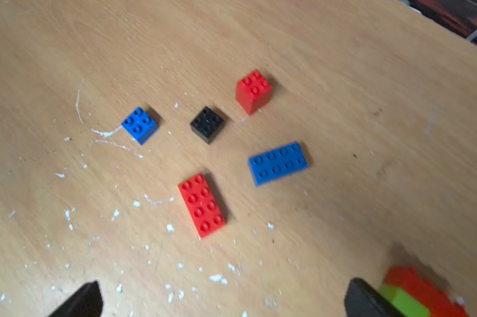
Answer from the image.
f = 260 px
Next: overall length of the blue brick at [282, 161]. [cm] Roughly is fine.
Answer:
Around 6 centimeters
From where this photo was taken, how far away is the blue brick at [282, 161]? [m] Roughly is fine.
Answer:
Around 0.30 meters
